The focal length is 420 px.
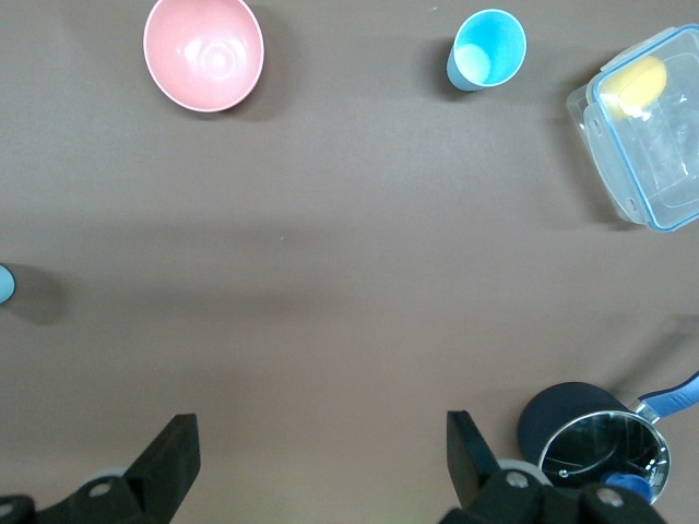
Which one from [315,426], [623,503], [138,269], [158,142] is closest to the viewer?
[623,503]

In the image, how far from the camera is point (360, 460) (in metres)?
0.634

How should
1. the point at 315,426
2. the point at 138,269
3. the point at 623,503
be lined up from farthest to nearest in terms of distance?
1. the point at 315,426
2. the point at 138,269
3. the point at 623,503

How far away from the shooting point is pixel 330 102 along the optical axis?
0.527 metres

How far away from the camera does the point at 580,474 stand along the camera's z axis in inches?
23.08

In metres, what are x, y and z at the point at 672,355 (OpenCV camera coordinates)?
(0.455, 0.130, 0.595)

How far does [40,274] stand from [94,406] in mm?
206

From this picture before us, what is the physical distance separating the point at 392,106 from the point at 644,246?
1.265ft

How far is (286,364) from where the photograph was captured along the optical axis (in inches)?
23.68

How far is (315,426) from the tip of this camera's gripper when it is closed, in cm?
49.4

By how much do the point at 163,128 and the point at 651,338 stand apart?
0.721 meters

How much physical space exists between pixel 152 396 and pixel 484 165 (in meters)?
0.567

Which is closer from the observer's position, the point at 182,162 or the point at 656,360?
the point at 182,162

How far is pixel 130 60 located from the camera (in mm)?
518

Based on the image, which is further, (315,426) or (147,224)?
(315,426)

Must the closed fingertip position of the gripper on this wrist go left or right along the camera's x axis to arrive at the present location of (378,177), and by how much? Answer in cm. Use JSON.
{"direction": "right", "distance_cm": 4.5}

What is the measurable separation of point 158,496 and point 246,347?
49.0 cm

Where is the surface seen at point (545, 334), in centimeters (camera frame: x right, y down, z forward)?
(27.1, 9.9, 59.0)

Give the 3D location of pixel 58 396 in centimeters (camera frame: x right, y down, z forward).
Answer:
(-43.1, 19.6, 61.4)

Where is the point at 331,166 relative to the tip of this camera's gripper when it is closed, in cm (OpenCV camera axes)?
(-1.6, -18.5, 37.9)

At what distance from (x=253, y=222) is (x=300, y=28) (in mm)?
245

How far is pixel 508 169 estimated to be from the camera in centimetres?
54.3

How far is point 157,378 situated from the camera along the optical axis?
0.607 metres

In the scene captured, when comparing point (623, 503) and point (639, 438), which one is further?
point (639, 438)

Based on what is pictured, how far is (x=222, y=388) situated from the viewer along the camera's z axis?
2.001ft

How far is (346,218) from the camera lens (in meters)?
0.557

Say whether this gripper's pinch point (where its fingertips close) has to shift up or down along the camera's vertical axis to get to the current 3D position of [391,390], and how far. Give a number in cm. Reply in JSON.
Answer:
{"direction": "down", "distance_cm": 12.3}
